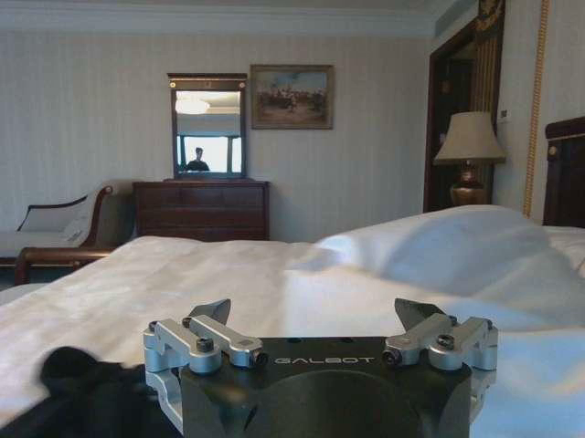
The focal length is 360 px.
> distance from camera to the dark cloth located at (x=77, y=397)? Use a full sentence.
The dark cloth located at (x=77, y=397) sits 0.37 metres from the camera.
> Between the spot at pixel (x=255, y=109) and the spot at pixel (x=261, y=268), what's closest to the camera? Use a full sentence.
Comparing the spot at pixel (x=255, y=109) with the spot at pixel (x=261, y=268), the nearer to the camera is the spot at pixel (x=261, y=268).
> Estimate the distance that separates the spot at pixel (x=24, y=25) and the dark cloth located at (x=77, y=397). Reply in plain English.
Straight-line distance, the spot at pixel (x=24, y=25) to the dark cloth located at (x=77, y=397): 4.22 metres.
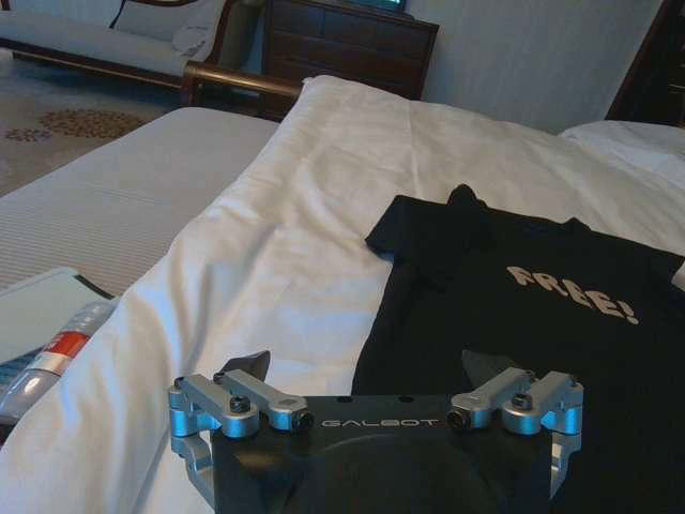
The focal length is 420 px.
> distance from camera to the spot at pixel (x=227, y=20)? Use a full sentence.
The spot at pixel (x=227, y=20) sits 2.61 metres from the camera.
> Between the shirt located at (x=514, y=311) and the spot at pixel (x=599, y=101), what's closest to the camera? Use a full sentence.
Comparing the shirt located at (x=514, y=311) with the spot at pixel (x=599, y=101), the nearer to the camera is the shirt located at (x=514, y=311).
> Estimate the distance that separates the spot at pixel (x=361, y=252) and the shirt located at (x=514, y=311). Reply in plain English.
Straight-line distance, the spot at pixel (x=361, y=252) to the shirt located at (x=514, y=311): 0.18 metres.
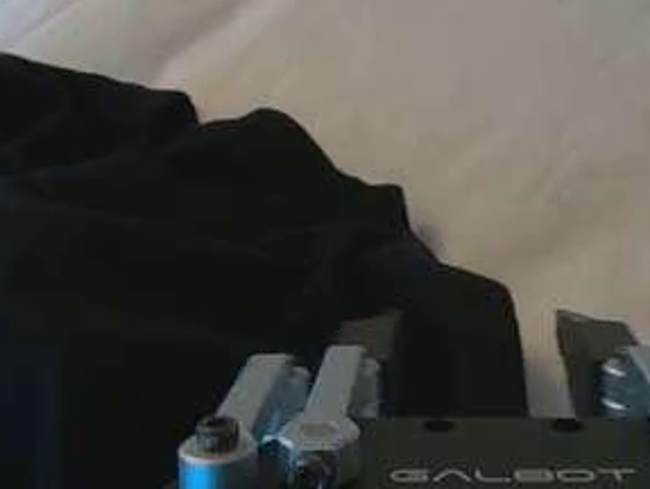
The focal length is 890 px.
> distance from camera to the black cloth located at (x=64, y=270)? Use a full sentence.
The black cloth located at (x=64, y=270) sits 0.24 metres from the camera.
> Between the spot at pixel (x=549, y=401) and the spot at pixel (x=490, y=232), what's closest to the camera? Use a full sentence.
Comparing the spot at pixel (x=549, y=401) with the spot at pixel (x=490, y=232), the nearer to the camera is the spot at pixel (x=549, y=401).
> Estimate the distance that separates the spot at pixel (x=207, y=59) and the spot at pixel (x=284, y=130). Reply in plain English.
Straight-line distance, the spot at pixel (x=207, y=59) to the spot at pixel (x=284, y=130): 0.14 metres.
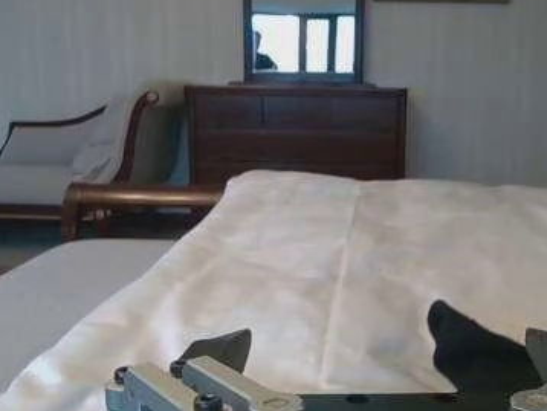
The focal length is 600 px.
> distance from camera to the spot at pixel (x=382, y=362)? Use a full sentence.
The spot at pixel (x=382, y=362) sits 0.53 metres from the camera.
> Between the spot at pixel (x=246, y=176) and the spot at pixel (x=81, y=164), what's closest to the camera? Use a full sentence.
Comparing the spot at pixel (x=246, y=176) with the spot at pixel (x=81, y=164), the nearer to the camera is the spot at pixel (x=246, y=176).
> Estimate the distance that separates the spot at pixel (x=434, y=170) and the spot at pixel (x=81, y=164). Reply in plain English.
Straight-line distance, the spot at pixel (x=434, y=170) to the spot at pixel (x=81, y=164): 1.99 metres.
